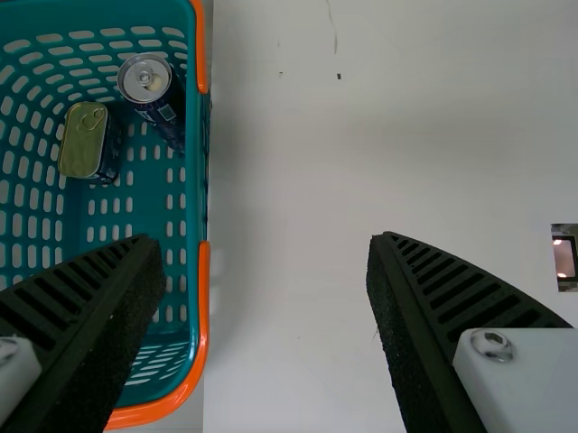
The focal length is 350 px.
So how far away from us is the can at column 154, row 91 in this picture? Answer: 34.0 cm.
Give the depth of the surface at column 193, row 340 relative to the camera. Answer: 25.2 cm.
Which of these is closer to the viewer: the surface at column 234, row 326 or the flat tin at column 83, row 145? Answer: The surface at column 234, row 326.
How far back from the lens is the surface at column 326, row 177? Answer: 33.2 cm.
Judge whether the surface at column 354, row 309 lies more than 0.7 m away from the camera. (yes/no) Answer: No.
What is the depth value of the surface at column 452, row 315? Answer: 8.2 cm.
